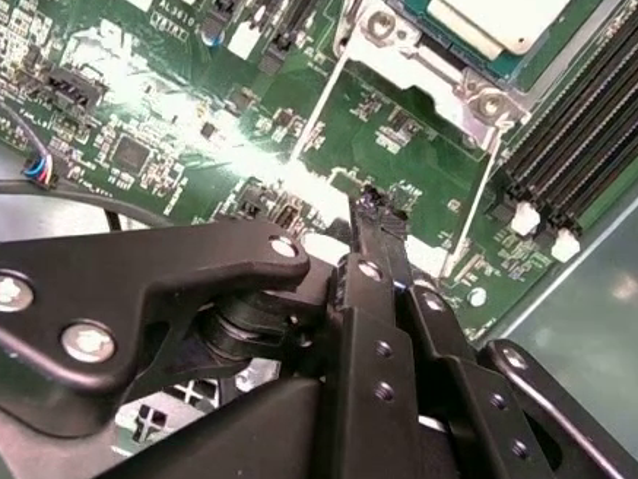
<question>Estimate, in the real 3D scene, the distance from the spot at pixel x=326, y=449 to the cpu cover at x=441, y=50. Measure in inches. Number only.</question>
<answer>6.1</answer>
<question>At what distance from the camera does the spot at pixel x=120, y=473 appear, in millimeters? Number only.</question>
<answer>61</answer>
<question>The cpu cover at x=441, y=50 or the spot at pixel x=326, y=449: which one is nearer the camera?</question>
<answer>spot at pixel x=326, y=449</answer>
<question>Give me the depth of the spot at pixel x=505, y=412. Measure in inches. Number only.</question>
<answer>3.7</answer>
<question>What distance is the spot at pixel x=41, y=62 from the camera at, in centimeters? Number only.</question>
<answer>19.7</answer>
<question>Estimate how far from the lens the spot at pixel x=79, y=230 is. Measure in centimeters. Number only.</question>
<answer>24.1</answer>
